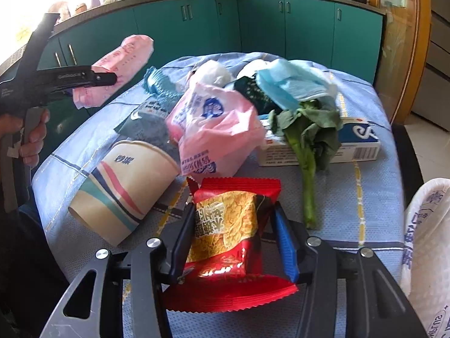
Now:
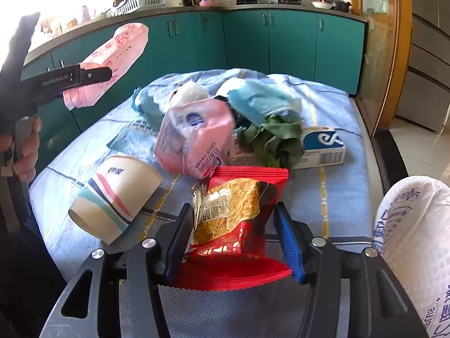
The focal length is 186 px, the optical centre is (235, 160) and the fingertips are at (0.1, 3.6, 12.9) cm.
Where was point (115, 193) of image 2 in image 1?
[123, 186]
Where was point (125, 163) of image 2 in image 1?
[135, 150]
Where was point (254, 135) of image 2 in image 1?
[289, 121]
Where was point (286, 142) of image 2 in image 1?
[323, 132]
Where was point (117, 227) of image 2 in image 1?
[124, 227]
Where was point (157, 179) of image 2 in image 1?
[173, 169]
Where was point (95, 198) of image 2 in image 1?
[99, 193]
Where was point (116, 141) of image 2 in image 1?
[125, 125]
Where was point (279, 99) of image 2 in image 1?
[316, 83]
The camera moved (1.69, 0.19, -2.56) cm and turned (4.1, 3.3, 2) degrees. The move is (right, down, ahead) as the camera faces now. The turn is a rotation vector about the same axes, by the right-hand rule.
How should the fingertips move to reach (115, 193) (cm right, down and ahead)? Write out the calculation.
Match in image 1: (123, 186)
Lens distortion: too large to triangulate
Estimated depth ≈ 13.6 cm
Right of the camera ≈ -10.4 cm
Down from the camera ≈ 2.9 cm
Offset = (right, down, depth) − fingertips = (-10.4, 2.9, 13.6) − (0.1, 3.6, 12.9) = (-10.5, -0.7, 0.7) cm
Between the fingers? no
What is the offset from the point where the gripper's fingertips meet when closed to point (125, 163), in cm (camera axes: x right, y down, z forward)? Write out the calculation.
Match in image 1: (135, 150)
Lens distortion: too large to triangulate
Estimated depth ≈ 16.3 cm
Right of the camera ≈ -11.1 cm
Down from the camera ≈ 0.3 cm
Offset = (right, down, depth) − fingertips = (-11.1, 0.3, 16.3) − (0.1, 3.6, 12.9) = (-11.2, -3.3, 3.4) cm
Between the fingers? no
